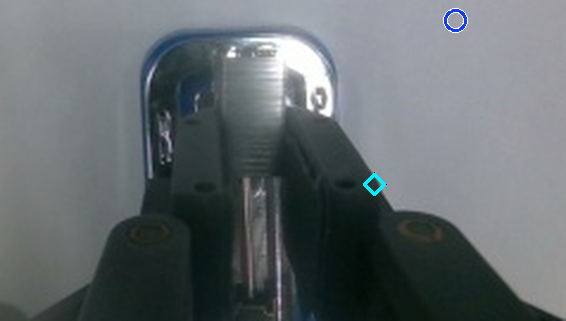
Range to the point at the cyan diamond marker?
Around 8.2 centimeters
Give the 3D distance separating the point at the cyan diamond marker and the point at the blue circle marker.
Around 10.1 centimeters
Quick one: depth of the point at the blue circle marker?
Around 16.3 centimeters
